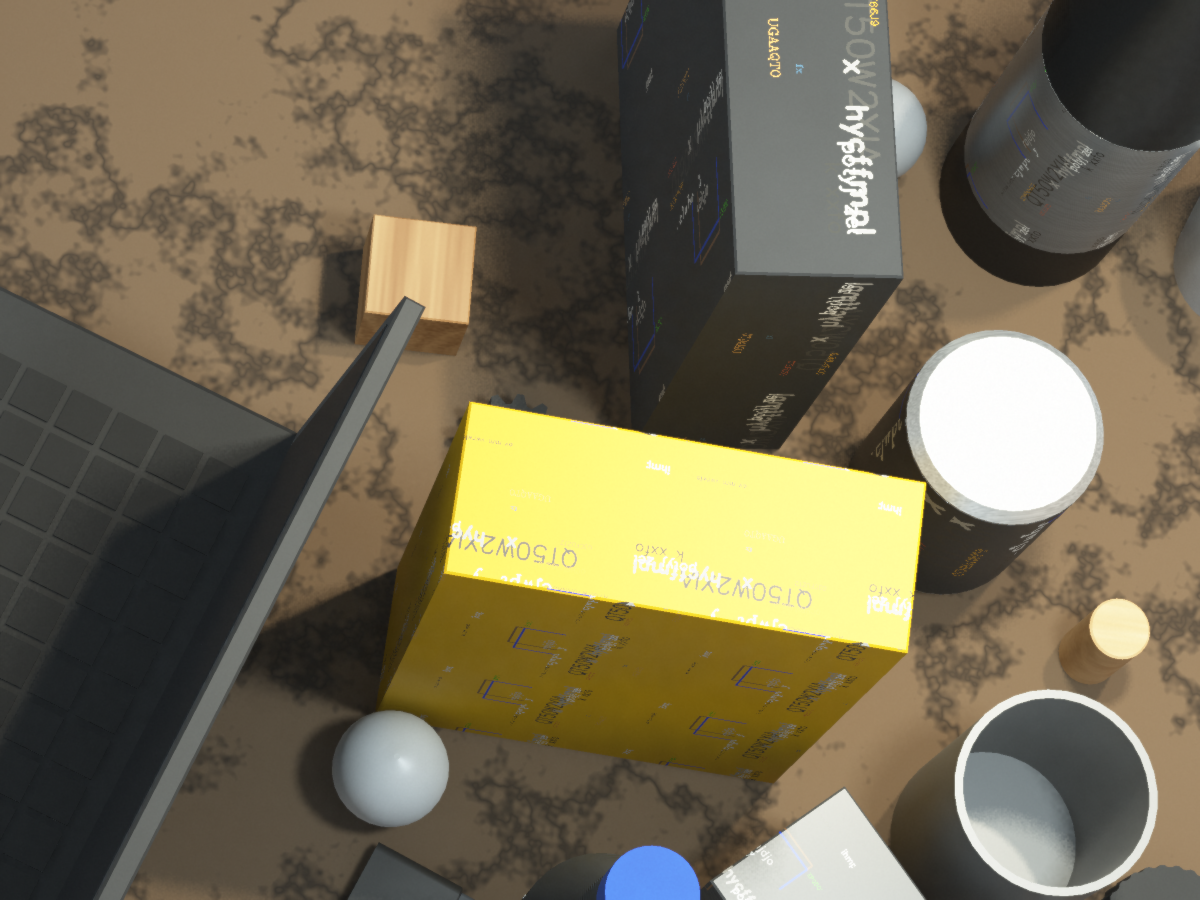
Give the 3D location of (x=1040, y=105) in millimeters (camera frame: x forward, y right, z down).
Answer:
(1365, 161, -126)

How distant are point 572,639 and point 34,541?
240 millimetres

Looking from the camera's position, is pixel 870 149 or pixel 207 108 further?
pixel 207 108

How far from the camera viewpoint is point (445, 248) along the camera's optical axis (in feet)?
4.633

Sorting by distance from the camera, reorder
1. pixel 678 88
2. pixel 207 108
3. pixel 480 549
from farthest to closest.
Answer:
pixel 207 108
pixel 678 88
pixel 480 549

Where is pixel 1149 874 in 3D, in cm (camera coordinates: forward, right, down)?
(140.8, 20.7, 16.0)

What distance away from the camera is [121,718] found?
1.367 metres

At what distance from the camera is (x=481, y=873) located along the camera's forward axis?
138.6cm

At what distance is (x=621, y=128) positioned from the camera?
1477 mm

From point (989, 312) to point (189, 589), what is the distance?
1.115ft

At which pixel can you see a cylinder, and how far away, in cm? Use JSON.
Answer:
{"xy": [1104, 641], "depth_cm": 140.6}

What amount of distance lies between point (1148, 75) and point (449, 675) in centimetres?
32.3

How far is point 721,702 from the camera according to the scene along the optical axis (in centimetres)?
130.7

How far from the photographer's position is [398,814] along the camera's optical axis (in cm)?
135.5

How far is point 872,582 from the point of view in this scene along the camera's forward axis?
121.8 centimetres

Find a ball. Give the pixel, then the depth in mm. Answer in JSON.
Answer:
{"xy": [390, 768], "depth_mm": 1348}

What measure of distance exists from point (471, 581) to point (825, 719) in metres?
0.171

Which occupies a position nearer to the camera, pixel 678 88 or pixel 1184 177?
pixel 678 88

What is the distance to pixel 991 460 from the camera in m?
1.348
